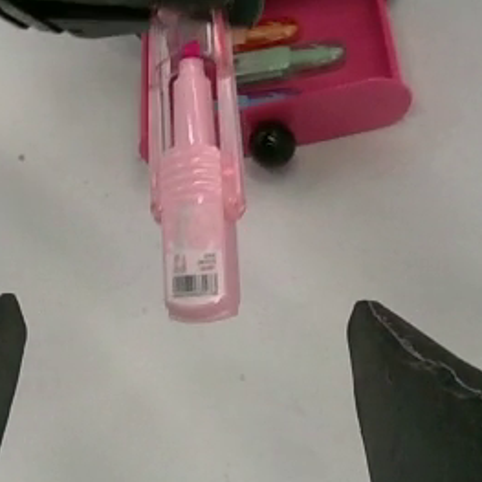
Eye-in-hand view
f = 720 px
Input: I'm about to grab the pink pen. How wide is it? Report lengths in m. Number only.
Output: 0.025
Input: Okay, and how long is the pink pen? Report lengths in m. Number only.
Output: 0.089
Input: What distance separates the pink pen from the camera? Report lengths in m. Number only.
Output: 0.200
